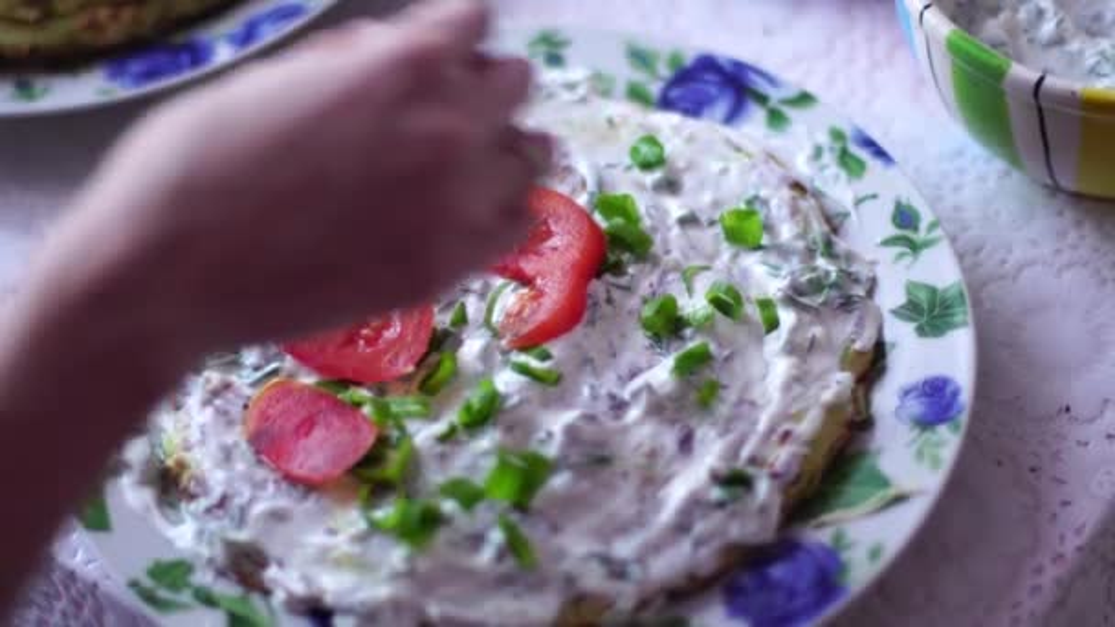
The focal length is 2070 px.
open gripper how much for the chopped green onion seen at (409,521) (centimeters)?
1.3 centimeters
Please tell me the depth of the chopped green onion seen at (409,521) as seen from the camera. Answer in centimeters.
Close to 57.5 centimeters.
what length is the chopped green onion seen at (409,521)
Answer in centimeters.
I'd put the chopped green onion seen at (409,521) at 2.0 centimeters.
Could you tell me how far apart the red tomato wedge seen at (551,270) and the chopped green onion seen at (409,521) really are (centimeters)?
My estimate is 10.5 centimeters.
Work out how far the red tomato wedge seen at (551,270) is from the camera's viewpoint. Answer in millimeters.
I'd estimate 641 millimeters.
